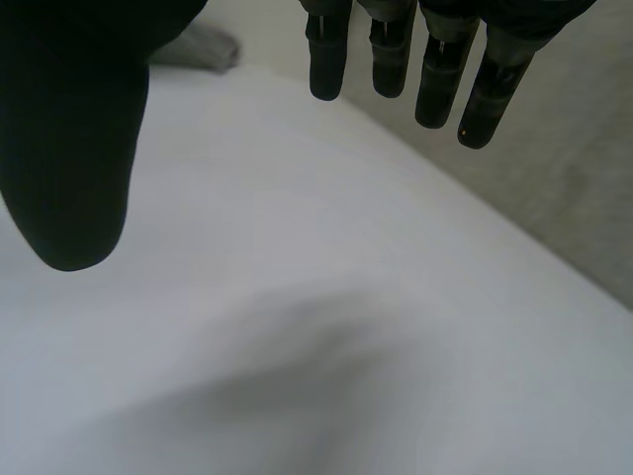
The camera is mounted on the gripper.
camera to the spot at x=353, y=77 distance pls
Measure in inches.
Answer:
The camera sees the spot at x=353, y=77 at a depth of 35.1 inches.
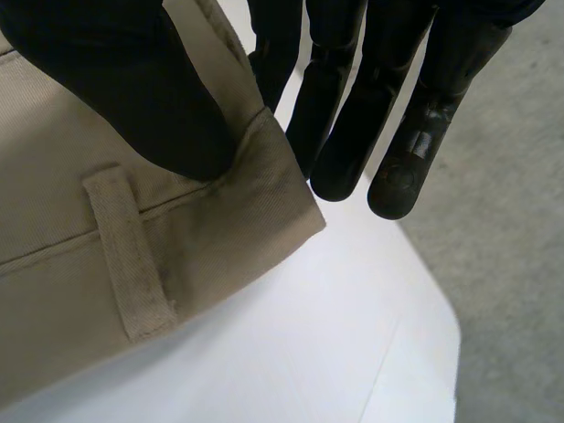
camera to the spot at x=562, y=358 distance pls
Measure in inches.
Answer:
The camera sees the spot at x=562, y=358 at a depth of 21.1 inches.
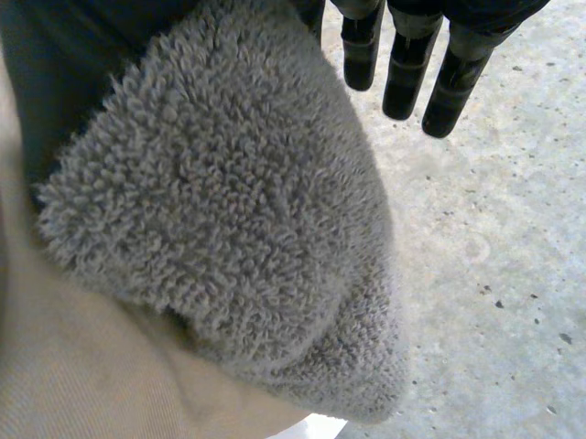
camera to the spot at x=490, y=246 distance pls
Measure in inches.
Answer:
The camera sees the spot at x=490, y=246 at a depth of 18.4 inches.
